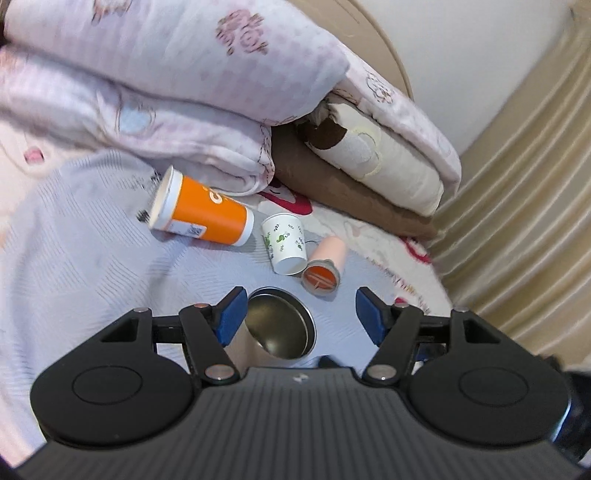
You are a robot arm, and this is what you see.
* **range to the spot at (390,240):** 0.819 meters.
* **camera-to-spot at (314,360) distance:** 0.346 meters.
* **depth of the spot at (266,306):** 0.248 meters.
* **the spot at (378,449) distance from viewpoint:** 0.036 meters.
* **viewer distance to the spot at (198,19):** 0.282 meters.
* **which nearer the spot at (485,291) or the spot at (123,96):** The spot at (123,96).
